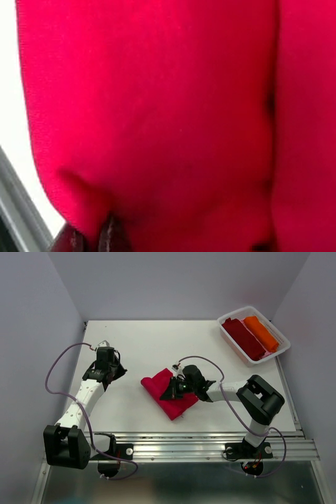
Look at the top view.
[request] Along the viewing direction, how far away is the red cloth near <88, 204> in centimetres?
[reply] 12.9
[request] Say the depth of the spot at <241, 62>. I need it in centimetres.
[reply] 15.3
[request] Depth reading at the spot at <59, 104> in centimetres?
[reply] 13.0
[request] From this vantage point, how far off is the spot at <104, 4> in centimetres?
[reply] 12.9
[request] How far back from the lens is the spot at <254, 189> in centimetres?
[reply] 16.1
